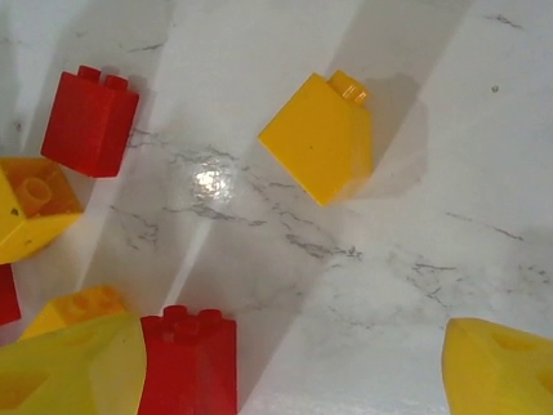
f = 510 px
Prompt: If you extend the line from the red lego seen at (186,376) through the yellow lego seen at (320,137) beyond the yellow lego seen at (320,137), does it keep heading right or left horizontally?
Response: Right

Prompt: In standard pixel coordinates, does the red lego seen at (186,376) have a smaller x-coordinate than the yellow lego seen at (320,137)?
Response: Yes

